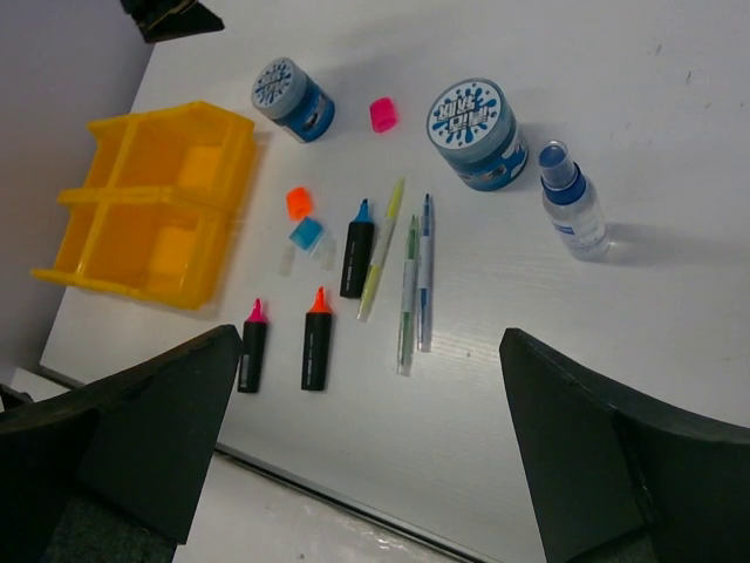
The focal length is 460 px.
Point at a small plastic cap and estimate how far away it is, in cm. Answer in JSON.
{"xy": [383, 116], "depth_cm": 47.2}
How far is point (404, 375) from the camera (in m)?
0.390
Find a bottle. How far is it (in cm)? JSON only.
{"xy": [571, 202], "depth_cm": 26.5}
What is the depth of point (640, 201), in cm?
33.2
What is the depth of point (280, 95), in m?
0.473
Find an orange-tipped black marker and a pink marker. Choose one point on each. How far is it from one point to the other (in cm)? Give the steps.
Orange-tipped black marker: at (319, 319), depth: about 43.6 cm
Pink marker: at (256, 325), depth: about 47.9 cm
Gap across the image: about 7.3 cm
Depth gap = 47.9 - 43.6 = 4.3 cm
Straight-line distance = sqrt(gap across the image^2 + depth gap^2) = sqrt(7.3^2 + 4.3^2) = 8.5 cm
